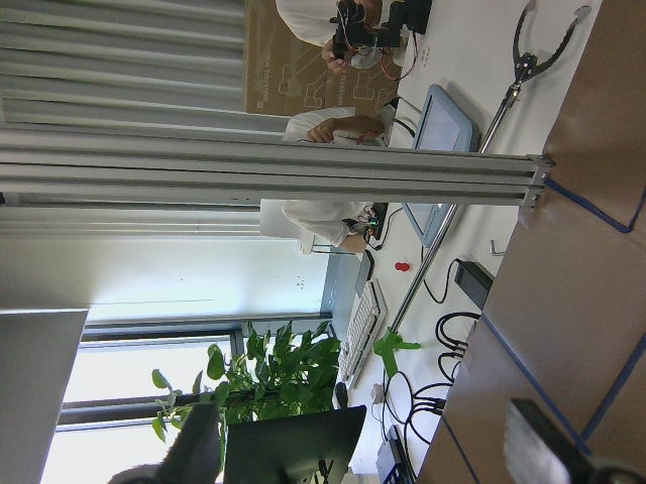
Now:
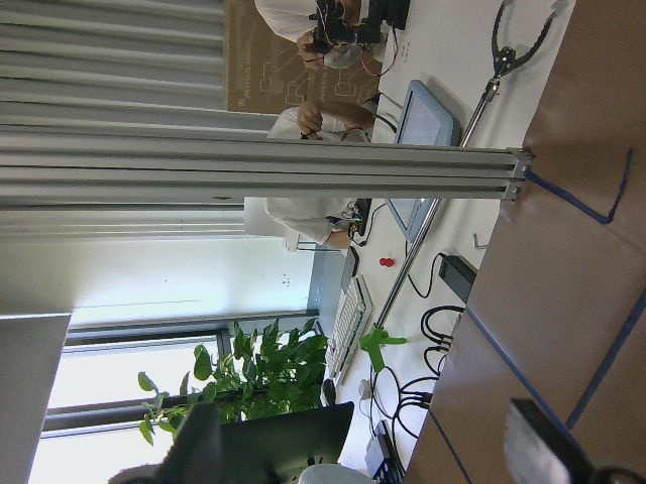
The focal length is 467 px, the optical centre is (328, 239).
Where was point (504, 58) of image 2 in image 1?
[525, 64]
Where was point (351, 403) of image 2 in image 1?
[364, 407]
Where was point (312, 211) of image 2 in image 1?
[328, 213]
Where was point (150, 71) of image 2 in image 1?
[171, 72]
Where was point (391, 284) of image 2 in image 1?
[406, 289]
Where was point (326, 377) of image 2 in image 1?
[338, 380]
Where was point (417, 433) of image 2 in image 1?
[429, 439]
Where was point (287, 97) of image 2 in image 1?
[305, 99]
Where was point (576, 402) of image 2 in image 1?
[593, 413]
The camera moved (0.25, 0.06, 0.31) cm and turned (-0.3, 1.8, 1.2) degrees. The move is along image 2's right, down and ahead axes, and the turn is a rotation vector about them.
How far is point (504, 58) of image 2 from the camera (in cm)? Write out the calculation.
Match in image 1: (525, 64)
Lens distortion: small
Corrected for the turn = (525, 64) rotated by (0.3, -1.8, -1.2) degrees = (505, 60)
Shift in y = 60 - 58 = 2 px, too small to triangulate
Estimated depth ≈ 72.7 cm
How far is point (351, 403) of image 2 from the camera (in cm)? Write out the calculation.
Match in image 1: (364, 407)
Lens distortion: small
Corrected for the turn = (364, 407) rotated by (0.3, -1.8, -1.2) degrees = (353, 403)
Shift in x = 353 - 351 = 2 px, too small to triangulate
Estimated depth ≈ 107.2 cm
